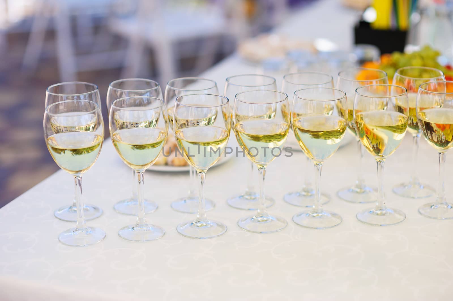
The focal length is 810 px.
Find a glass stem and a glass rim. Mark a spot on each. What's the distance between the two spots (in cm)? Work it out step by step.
Glass stem: pixel (141, 199), depth ≈ 104.4 cm
Glass rim: pixel (132, 97), depth ≈ 105.4 cm
Difference in the image plane ≈ 13.3 cm
Depth difference = 105.4 - 104.4 = 1.0 cm
Straight-line distance = √(difference in the image plane² + depth difference²) = √(13.3² + 1.0²) = 13.3 cm
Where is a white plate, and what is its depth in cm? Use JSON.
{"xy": [187, 167], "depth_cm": 123.5}
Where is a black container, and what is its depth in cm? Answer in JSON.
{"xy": [380, 38], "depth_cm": 184.1}
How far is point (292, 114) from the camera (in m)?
1.054
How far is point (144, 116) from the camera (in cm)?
101.3
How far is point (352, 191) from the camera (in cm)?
118.9
